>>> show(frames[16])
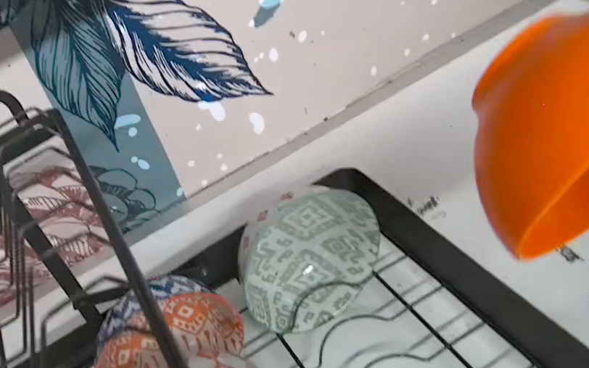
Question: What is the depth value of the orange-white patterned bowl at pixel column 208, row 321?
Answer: 33.7 cm

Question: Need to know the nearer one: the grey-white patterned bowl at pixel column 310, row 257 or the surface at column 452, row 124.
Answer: the grey-white patterned bowl at pixel column 310, row 257

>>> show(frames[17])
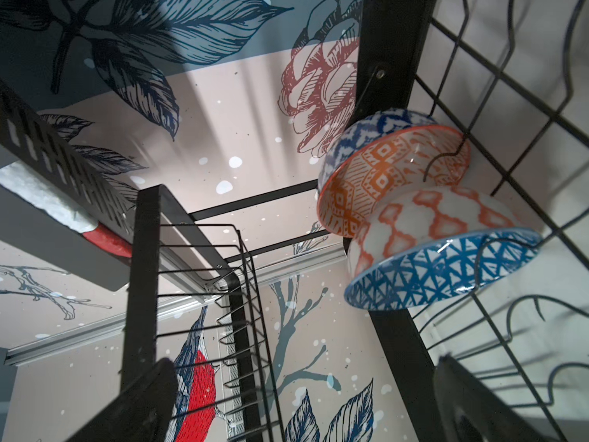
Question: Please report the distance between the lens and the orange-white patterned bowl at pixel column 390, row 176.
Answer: 24.4 cm

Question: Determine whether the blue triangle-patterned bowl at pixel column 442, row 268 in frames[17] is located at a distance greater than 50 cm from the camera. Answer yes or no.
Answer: no

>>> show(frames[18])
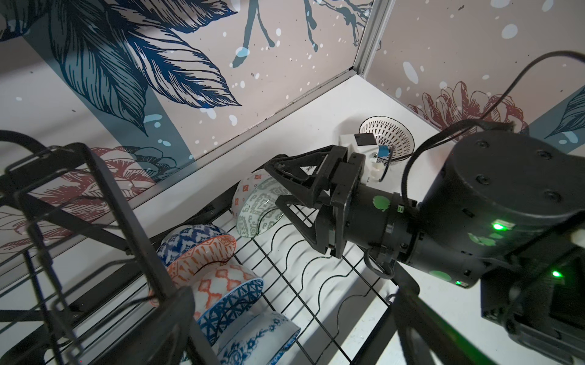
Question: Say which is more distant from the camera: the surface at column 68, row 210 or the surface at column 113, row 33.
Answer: the surface at column 68, row 210

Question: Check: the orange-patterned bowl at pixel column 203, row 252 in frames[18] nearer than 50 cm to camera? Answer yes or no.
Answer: yes

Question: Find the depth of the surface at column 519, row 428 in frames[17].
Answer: 5.9 cm

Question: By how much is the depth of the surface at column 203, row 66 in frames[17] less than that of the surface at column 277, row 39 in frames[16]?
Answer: 23.1 cm

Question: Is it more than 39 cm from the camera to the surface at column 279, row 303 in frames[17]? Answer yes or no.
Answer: yes

